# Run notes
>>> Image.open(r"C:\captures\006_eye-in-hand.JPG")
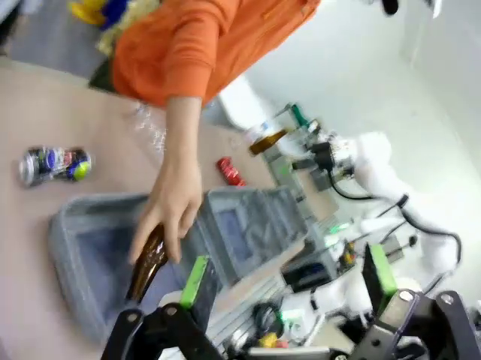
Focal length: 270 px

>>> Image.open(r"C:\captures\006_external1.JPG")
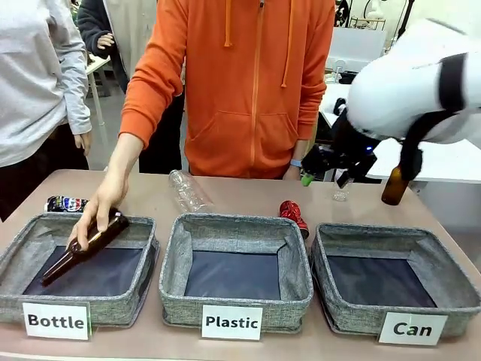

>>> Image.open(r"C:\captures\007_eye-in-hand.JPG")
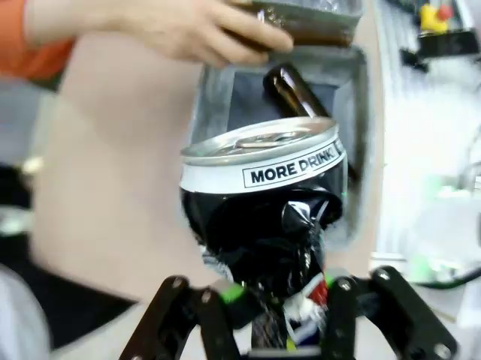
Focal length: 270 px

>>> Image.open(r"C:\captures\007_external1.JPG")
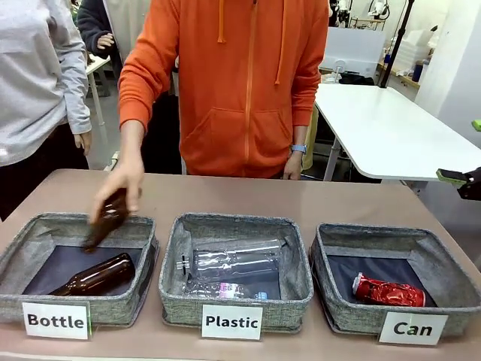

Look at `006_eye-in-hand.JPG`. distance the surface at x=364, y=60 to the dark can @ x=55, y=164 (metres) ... 3.50
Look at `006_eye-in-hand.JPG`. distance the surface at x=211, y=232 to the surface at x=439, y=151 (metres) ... 3.26
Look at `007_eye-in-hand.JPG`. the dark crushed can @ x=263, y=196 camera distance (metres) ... 0.09
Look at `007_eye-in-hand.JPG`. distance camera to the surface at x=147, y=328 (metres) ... 0.09
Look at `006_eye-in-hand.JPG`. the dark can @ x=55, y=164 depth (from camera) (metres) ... 0.37
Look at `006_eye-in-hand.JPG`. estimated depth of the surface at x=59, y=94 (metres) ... 0.47
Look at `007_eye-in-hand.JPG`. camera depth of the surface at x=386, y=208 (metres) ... 0.51
